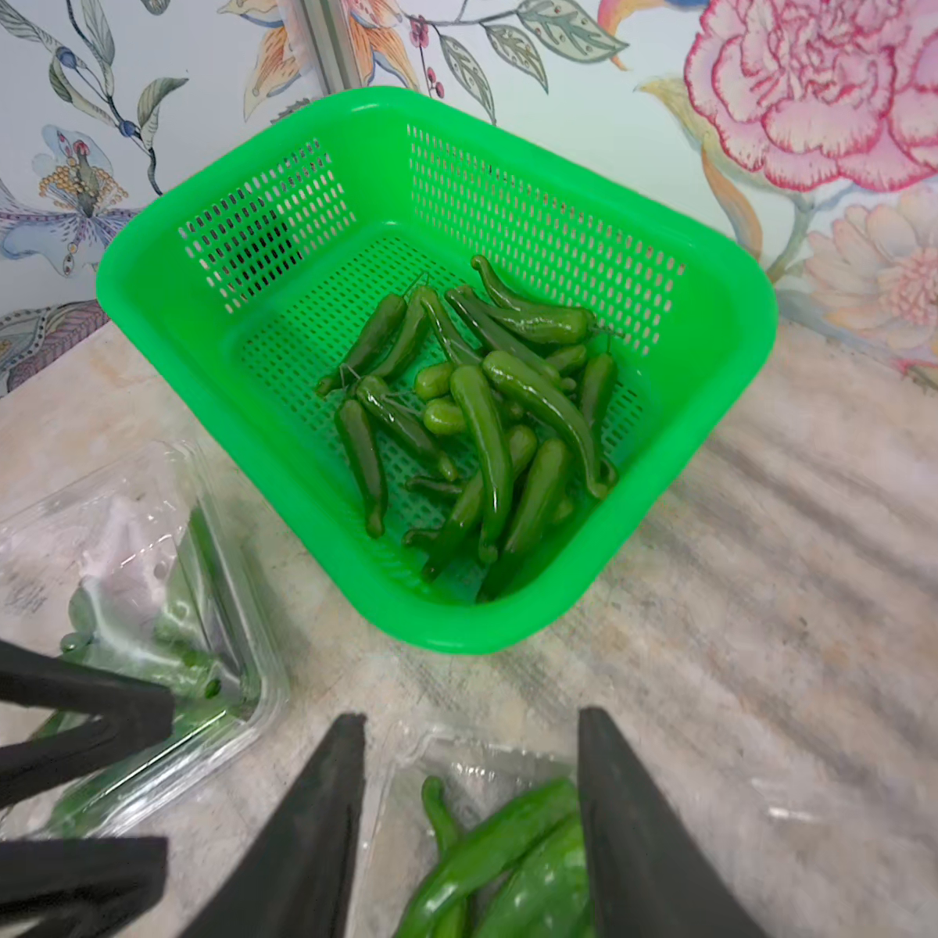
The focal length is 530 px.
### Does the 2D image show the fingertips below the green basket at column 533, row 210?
Yep

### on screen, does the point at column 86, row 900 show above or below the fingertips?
Below

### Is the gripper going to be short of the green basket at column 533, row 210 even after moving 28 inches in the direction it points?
Nope

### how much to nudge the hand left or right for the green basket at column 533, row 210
Right 40 millimeters

